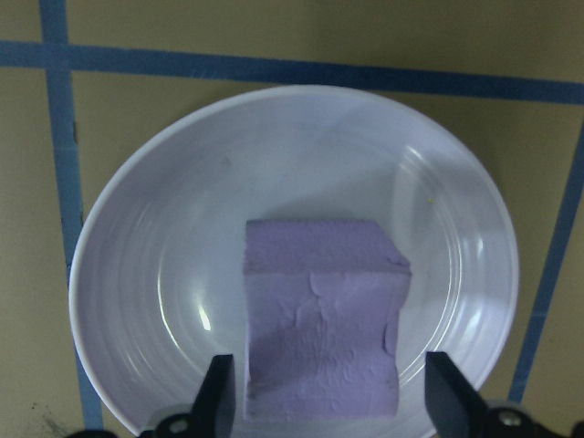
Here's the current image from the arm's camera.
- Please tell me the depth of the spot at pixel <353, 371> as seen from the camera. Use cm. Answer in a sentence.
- The camera sees the spot at pixel <353, 371> at a depth of 15.3 cm.
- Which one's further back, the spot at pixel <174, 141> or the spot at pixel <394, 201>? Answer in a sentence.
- Between the spot at pixel <174, 141> and the spot at pixel <394, 201>, the more distant from the lens is the spot at pixel <394, 201>.
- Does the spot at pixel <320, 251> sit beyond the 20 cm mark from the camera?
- No
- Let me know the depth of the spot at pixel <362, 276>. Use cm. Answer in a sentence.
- As far as I can tell, the spot at pixel <362, 276> is 14.4 cm from the camera.
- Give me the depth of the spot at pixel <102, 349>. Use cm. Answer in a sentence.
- The photo places the spot at pixel <102, 349> at a depth of 19.0 cm.
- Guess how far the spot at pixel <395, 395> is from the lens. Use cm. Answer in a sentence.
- As far as I can tell, the spot at pixel <395, 395> is 15.9 cm from the camera.
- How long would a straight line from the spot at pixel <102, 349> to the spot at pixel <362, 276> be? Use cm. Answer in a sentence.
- Measured point to point, the spot at pixel <102, 349> and the spot at pixel <362, 276> are 12.5 cm apart.
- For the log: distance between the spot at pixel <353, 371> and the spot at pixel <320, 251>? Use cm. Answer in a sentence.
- A straight line from the spot at pixel <353, 371> to the spot at pixel <320, 251> would be 4.5 cm long.
